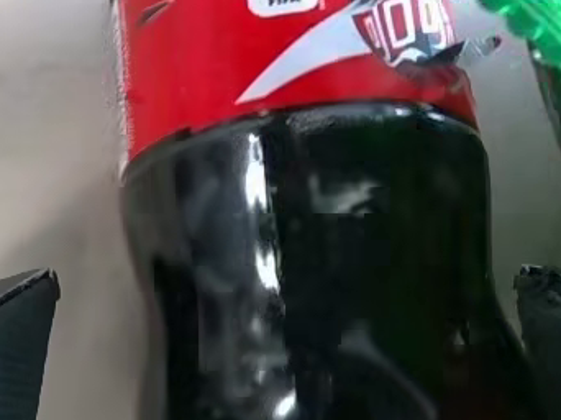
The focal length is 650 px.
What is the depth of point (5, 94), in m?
0.12
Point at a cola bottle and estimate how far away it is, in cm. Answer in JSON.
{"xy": [315, 305], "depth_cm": 7.7}
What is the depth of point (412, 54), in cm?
9.0
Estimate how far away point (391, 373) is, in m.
0.07
